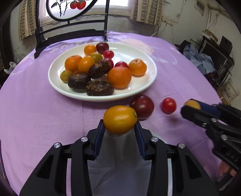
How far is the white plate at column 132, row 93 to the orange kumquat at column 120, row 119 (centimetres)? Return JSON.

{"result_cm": 4.6}

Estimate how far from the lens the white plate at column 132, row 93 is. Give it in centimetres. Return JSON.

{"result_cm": 13.2}

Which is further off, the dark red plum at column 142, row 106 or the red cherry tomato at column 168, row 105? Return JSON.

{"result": "red cherry tomato"}

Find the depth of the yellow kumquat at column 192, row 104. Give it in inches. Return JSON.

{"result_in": 3.8}

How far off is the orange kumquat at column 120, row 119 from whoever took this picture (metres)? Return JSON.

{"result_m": 0.103}

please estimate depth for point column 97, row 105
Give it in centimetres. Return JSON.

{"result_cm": 15.5}

